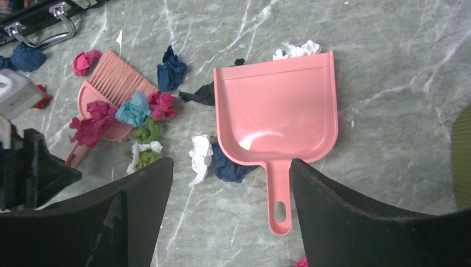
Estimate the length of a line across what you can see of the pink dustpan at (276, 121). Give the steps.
True span ~ 20.4 cm
Edges: (272, 61), (285, 234)
Span in the image = sqrt((285 - 272)**2 + (234 - 61)**2) = 173 px
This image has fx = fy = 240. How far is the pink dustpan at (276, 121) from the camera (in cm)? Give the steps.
Depth = focal length * true span / span in the image = 240 * 20.4 / 173 = 28.3 cm
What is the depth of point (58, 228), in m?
0.057
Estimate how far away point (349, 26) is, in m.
0.298
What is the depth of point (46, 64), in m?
0.414
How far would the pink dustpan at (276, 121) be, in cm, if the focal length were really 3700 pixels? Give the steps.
Depth = focal length * true span / span in the image = 3700 * 20.4 / 173 = 436.3 cm
